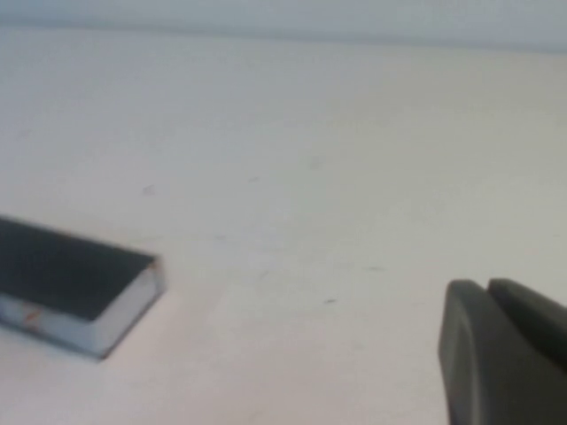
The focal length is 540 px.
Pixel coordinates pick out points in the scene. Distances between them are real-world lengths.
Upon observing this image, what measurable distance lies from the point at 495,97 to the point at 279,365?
39.1 centimetres

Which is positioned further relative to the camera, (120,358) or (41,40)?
(41,40)

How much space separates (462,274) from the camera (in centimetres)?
39.0

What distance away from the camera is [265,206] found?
46.5 cm

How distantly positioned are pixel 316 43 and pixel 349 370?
508 mm

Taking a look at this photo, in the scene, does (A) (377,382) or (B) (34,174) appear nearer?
(A) (377,382)

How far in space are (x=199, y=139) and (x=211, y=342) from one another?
0.849ft

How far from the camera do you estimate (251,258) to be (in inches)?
16.50

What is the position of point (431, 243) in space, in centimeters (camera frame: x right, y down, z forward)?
(11.6, 1.5, 41.6)

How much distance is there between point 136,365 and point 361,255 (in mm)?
179

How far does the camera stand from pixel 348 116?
569 millimetres

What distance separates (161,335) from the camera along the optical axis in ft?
1.218

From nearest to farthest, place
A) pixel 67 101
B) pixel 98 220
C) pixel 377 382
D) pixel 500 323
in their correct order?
pixel 500 323, pixel 377 382, pixel 98 220, pixel 67 101

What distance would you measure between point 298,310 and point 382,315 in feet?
0.190

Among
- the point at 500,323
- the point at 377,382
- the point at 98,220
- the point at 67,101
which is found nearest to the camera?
the point at 500,323

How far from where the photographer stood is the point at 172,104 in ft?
2.036

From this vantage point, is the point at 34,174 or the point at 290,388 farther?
the point at 34,174

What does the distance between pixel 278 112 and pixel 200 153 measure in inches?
4.19

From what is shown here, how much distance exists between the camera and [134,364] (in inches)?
14.00

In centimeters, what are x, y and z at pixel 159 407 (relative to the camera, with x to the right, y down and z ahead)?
(-7.5, 11.2, 33.1)

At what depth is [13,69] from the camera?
738 mm

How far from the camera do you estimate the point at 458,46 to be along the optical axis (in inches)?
25.81

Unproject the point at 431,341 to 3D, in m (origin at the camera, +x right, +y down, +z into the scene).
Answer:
(0.097, 0.076, 0.348)
